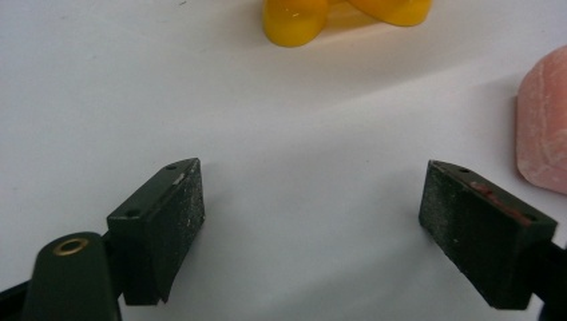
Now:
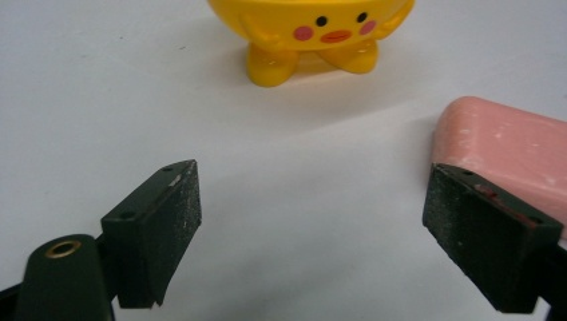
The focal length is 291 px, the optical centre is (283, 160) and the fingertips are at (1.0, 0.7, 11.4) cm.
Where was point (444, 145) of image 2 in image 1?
[545, 113]
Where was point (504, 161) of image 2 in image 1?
out of view
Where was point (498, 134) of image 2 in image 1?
out of view
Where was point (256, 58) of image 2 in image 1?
[275, 10]
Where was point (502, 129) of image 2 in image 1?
out of view
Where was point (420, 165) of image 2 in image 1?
[499, 141]
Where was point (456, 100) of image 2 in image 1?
[556, 52]
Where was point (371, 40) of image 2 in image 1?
out of view
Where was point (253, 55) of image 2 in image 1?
[271, 7]
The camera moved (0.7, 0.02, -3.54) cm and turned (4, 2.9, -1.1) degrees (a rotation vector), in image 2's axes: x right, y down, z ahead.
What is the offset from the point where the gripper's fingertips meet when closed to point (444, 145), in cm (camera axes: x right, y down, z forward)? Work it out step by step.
Match in image 1: (545, 113)
Lens distortion: small
With the camera's turn undone = (545, 113) rotated by (-4, -2.9, 1.1) degrees = (518, 140)
Parallax in x = 518 - 444 = 74 px
Pixels from centre = 518 - 283 = 235 px
Depth = (focal length * move right - pixels from centre * move ahead) / parallax = (291 * 0.7 - 235 * (-3.54)) / 74 = (203.7 - (-831.9)) / 74 = 1035.6 / 74 = 14.0 cm
Right of the camera = (x - centre x) * depth / focal length = (444 - 283) * 14.0 / 291 = 7.7 cm
Down from the camera = (y - centre y) * depth / focal length = (145 - 160) * 14.0 / 291 = -0.7 cm
Offset = (right, down, depth) - fingertips = (7.7, -0.7, 14.0) - (1.0, 0.7, 11.4) = (6.7, -1.4, 2.6) cm
Between the fingers? no
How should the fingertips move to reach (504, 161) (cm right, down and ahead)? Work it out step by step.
Match in image 1: out of view, so can't triangulate
Depth by eye ~ 12.4 cm
Right of the camera = (x - centre x) * depth / focal length = (504 - 283) * 12.4 / 291 = 9.4 cm
Down from the camera = (y - centre y) * depth / focal length = (161 - 160) * 12.4 / 291 = 0.0 cm
Offset = (right, down, depth) - fingertips = (9.4, 0.0, 12.4) - (1.0, 0.7, 11.4) = (8.4, -0.7, 1.0) cm
Between the fingers? no
